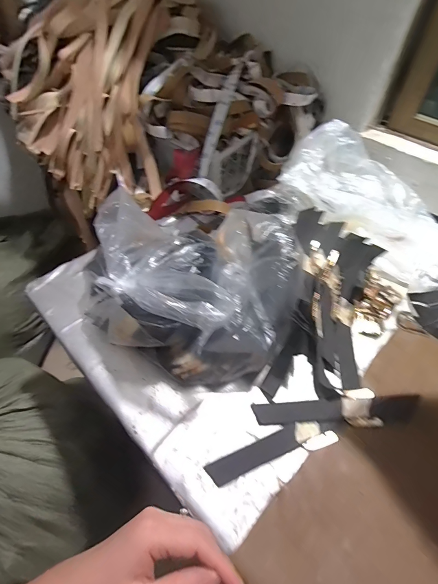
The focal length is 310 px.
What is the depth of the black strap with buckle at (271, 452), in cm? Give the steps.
Edges: (212, 481), (327, 423)
Physical size ~ 16.9 cm
Size in the image = sqrt((327 - 212)**2 + (481 - 423)**2) = 129 px
Distance = focal length * physical size / size in the image = 310 * 16.9 / 129 = 40.6 cm
